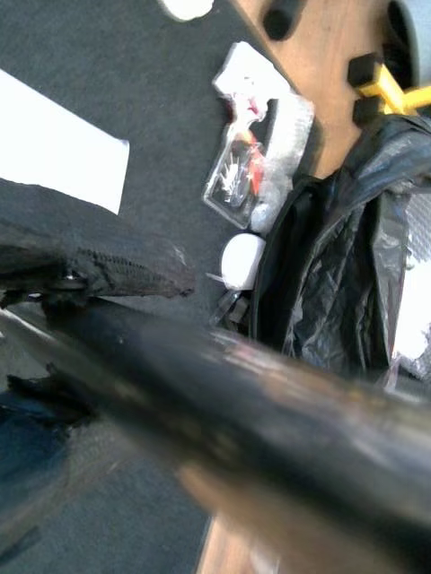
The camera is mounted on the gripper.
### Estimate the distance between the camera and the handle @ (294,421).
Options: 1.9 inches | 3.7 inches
1.9 inches

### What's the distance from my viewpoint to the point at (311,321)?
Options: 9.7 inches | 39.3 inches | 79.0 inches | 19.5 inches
19.5 inches

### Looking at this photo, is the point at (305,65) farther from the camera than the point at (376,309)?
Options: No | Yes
Yes

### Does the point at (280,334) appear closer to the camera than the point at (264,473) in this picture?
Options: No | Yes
No

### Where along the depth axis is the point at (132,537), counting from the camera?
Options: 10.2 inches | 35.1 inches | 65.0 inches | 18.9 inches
18.9 inches

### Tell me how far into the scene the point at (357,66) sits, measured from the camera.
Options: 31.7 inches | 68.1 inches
31.7 inches

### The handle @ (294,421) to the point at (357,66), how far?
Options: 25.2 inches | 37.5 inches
37.5 inches

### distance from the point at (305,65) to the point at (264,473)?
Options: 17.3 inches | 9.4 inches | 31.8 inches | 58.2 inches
31.8 inches

